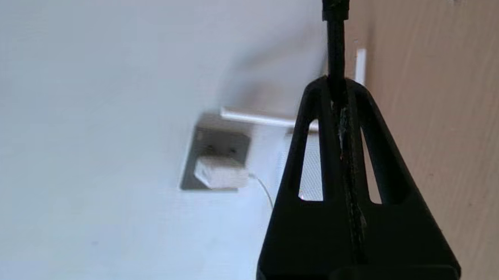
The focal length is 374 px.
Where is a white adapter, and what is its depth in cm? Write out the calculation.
Position in the image: (219, 173)
Edges: (193, 173), (248, 173)
Apparent size = 248 - 193 = 55 px
Physical size ≈ 7.2 cm
Distance from the camera = focal length × physical size / apparent size = 374 × 7.2 / 55 = 49.0 cm
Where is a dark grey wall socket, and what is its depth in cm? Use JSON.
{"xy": [210, 142], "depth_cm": 50.2}
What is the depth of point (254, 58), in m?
0.52
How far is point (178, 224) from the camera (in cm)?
50.0
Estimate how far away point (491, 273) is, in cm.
37.9
